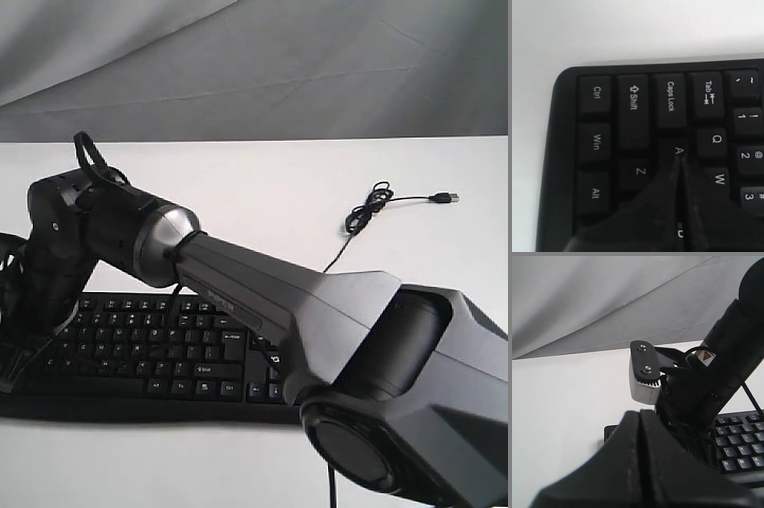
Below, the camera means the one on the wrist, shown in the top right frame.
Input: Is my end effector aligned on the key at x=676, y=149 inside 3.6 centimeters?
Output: Yes
